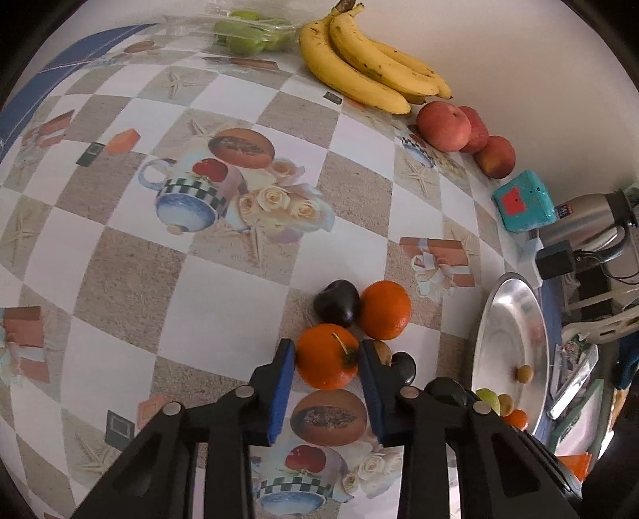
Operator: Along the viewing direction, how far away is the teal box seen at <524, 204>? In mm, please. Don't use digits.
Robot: two hundred fifty-five millimetres
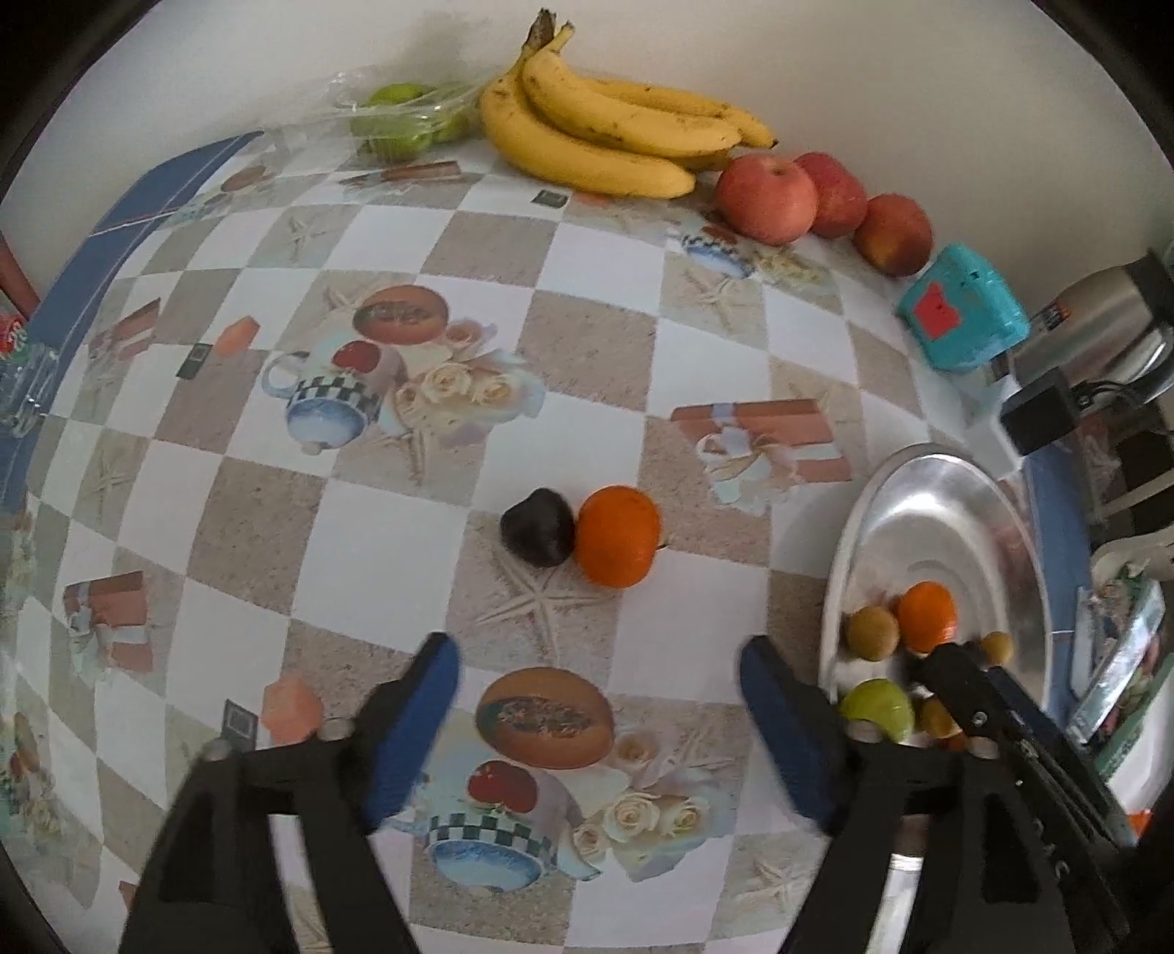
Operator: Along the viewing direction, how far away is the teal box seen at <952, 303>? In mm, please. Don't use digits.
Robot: two hundred twenty-five millimetres
